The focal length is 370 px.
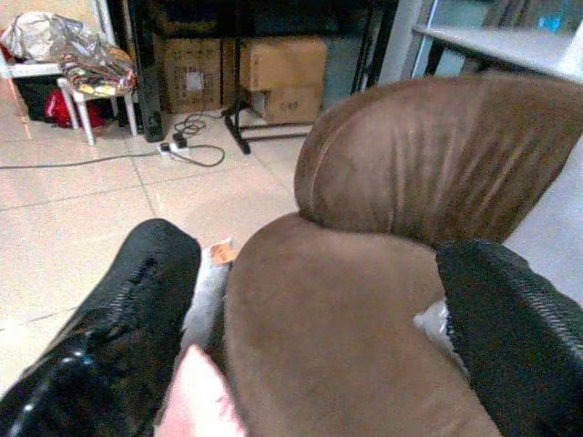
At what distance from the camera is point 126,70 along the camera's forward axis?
161.1 cm

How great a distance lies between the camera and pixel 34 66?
1720mm

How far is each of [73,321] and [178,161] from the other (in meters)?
1.723

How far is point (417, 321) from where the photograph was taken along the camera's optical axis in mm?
616

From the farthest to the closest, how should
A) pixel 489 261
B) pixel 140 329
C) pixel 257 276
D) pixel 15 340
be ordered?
pixel 15 340 → pixel 257 276 → pixel 489 261 → pixel 140 329

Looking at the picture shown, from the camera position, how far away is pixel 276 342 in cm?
57.7

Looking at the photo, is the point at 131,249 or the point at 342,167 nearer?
the point at 131,249

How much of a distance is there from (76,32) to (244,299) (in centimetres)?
160.0

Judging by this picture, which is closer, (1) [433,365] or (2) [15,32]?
(1) [433,365]

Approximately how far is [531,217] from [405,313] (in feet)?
0.809

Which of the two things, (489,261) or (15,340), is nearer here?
(489,261)

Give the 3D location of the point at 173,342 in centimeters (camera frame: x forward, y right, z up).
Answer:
(7.5, -2.5, -2.6)

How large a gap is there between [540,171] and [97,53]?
1641mm

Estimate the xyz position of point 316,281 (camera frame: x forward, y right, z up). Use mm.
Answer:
(665, 39, -117)

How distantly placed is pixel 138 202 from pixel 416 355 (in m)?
1.206

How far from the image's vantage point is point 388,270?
2.367ft

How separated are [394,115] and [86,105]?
62.19 inches

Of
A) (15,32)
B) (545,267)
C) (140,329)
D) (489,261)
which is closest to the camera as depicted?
(140,329)

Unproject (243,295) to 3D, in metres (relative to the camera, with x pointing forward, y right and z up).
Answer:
(0.659, -0.090, -0.141)

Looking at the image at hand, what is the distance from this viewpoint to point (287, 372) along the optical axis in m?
0.541

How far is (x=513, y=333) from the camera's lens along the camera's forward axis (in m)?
0.070

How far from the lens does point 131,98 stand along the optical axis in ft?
5.632

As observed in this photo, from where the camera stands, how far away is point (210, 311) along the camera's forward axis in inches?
26.68
